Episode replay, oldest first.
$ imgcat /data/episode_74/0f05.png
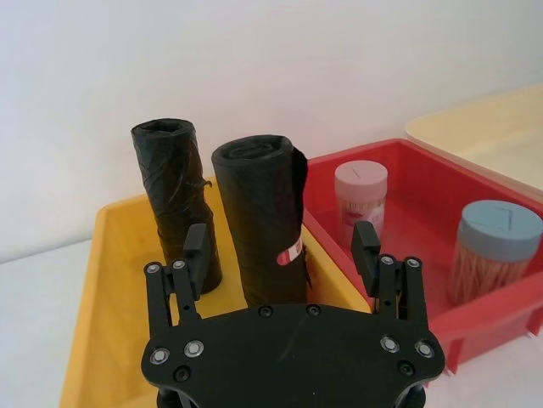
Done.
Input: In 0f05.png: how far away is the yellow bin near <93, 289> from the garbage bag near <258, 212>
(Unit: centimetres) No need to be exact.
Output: Somewhere around 15 cm.
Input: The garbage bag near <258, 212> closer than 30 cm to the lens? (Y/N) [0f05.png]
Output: Y
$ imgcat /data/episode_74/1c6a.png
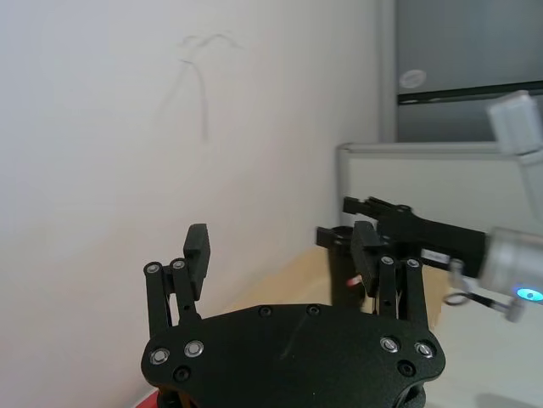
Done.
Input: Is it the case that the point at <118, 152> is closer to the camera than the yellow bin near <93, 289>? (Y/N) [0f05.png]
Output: N
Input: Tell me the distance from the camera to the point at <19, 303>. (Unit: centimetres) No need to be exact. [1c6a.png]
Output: 32 cm or so.
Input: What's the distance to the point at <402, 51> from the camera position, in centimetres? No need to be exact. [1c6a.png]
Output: Somewhere near 98 cm.
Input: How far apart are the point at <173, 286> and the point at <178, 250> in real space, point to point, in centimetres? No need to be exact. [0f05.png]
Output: Around 16 cm.
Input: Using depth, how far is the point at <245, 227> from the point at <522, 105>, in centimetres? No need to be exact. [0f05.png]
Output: About 56 cm apart.
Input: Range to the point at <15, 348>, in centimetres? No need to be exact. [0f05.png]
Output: Close to 30 cm.
